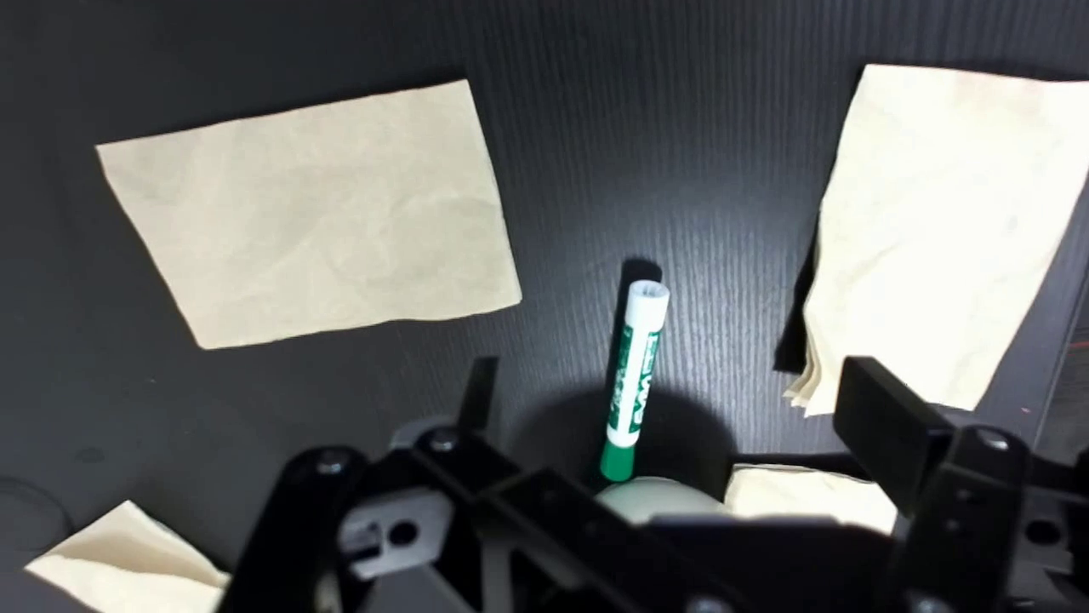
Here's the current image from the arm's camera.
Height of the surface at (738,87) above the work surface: 0.0 centimetres.
